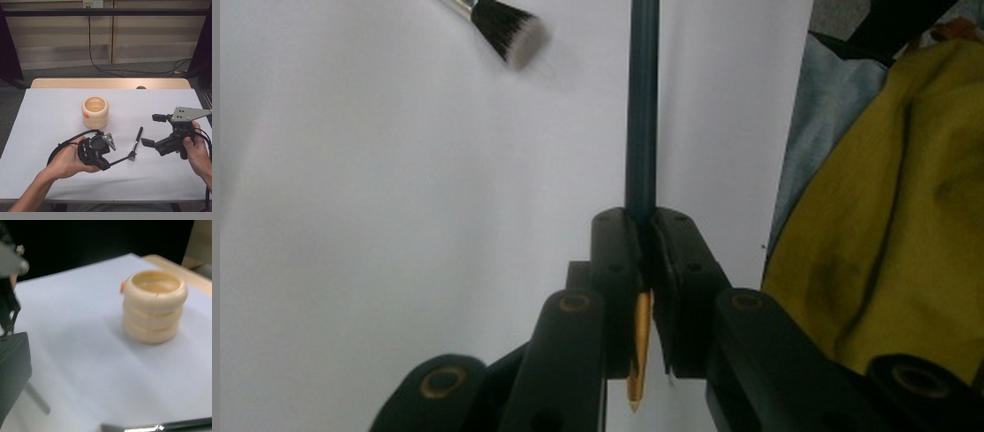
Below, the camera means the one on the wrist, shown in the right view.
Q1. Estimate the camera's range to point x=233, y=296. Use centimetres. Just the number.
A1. 16.4

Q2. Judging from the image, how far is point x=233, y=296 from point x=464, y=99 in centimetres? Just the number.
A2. 12.8

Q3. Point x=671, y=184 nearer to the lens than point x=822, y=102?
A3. yes

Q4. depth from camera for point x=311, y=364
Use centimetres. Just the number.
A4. 16.4

